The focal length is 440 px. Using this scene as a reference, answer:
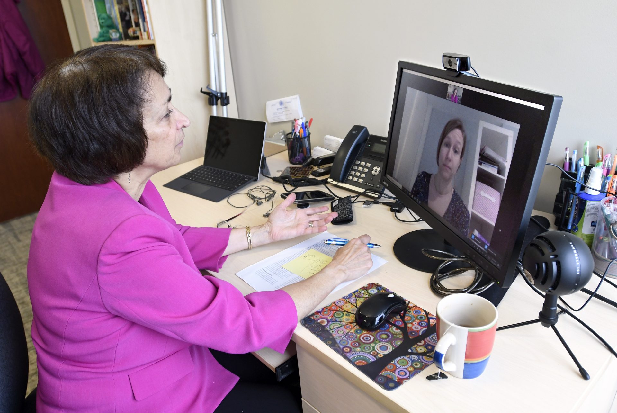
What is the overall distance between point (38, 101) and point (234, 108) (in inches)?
58.1

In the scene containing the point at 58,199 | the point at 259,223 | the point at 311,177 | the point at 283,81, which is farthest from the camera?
the point at 283,81

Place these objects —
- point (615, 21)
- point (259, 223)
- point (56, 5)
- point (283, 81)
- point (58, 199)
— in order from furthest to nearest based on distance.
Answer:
point (56, 5) > point (283, 81) > point (259, 223) > point (615, 21) > point (58, 199)

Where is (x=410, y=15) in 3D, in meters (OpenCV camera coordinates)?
(0.32, -0.60, 1.37)

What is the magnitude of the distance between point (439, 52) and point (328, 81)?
0.52 m

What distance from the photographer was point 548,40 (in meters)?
1.09

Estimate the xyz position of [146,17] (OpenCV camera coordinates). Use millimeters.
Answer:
(-764, -889, 2051)

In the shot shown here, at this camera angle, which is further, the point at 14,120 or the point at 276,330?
the point at 14,120

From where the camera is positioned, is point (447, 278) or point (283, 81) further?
point (283, 81)

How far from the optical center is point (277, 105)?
201 cm

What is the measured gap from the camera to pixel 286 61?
1.88 meters

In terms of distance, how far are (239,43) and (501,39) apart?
128cm

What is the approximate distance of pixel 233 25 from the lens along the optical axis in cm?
206

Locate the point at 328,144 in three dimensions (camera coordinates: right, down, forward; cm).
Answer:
(8, -25, 176)

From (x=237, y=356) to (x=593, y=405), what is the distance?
2.55 feet

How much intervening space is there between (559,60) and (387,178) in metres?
0.51

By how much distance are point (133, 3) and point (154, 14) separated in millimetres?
508

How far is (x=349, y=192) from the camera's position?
147 centimetres

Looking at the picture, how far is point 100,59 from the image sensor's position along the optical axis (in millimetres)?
821

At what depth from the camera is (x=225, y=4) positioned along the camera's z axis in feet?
6.73

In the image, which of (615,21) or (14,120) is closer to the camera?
(615,21)

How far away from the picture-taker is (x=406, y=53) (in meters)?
1.43

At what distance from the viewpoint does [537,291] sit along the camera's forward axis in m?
0.90
